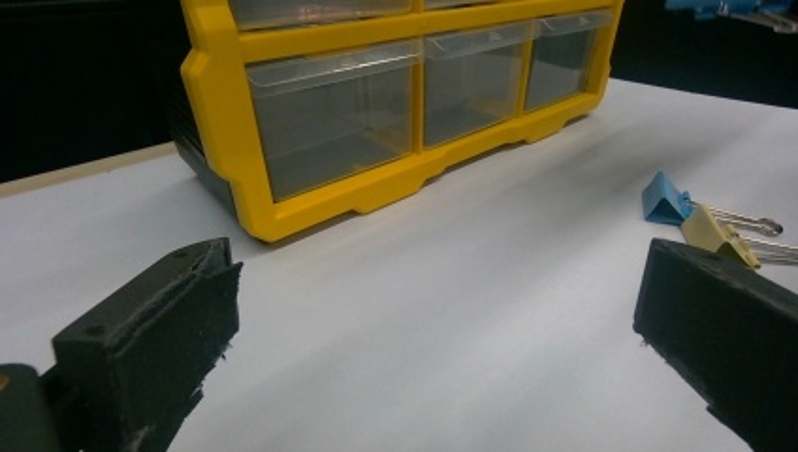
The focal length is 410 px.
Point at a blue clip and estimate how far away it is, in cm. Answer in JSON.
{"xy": [667, 202], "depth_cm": 26.7}
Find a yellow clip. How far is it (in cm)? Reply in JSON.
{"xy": [714, 236], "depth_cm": 23.0}
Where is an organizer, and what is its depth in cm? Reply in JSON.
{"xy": [352, 93], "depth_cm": 25.0}
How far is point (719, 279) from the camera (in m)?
0.065
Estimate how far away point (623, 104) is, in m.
0.468
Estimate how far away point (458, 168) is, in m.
0.344
